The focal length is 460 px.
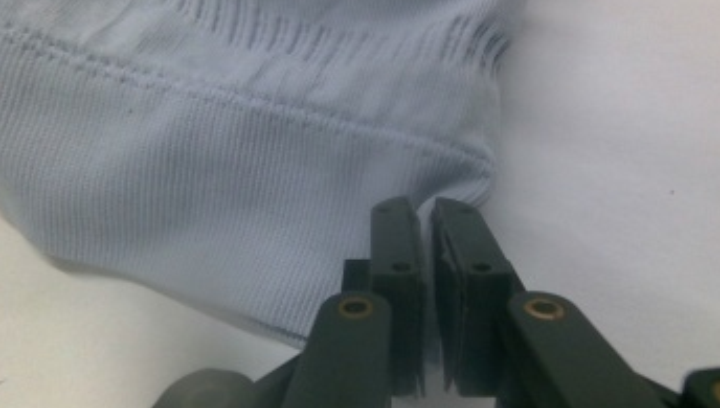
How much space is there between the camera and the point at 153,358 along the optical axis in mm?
116

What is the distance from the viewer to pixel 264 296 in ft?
0.337

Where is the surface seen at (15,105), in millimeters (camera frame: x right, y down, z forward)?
(-97, -28, 133)

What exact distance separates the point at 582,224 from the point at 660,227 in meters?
0.022

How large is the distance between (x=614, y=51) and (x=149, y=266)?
0.542ft

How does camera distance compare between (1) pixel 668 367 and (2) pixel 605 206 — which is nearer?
(1) pixel 668 367

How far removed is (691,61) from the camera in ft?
0.501

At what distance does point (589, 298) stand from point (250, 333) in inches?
3.42

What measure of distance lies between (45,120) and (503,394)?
13.9cm

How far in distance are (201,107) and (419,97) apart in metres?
0.060

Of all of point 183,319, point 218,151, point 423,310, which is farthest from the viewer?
point 218,151

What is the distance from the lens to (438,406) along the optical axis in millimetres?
109

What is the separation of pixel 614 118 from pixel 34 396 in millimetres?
185

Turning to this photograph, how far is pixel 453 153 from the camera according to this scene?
0.383ft

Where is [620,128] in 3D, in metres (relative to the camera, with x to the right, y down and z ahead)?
(0.084, -0.024, 0.143)

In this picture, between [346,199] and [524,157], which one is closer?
[346,199]

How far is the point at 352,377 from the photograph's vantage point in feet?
0.184

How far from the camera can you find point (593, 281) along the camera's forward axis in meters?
0.120

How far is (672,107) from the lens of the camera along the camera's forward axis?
0.473ft

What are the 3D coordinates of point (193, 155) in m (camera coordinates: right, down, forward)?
(-0.045, -0.013, 0.125)

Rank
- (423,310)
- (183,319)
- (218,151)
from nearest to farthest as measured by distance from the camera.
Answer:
1. (423,310)
2. (183,319)
3. (218,151)

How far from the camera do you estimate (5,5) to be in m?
0.143
